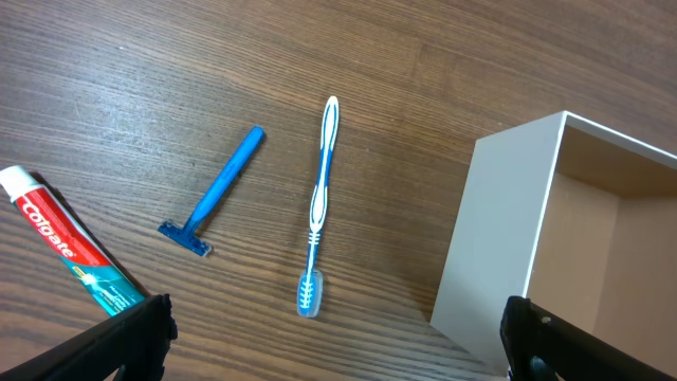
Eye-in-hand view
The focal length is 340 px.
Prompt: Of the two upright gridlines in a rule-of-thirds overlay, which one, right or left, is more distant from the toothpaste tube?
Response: Right.

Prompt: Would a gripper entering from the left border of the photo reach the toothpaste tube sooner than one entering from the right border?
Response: Yes.

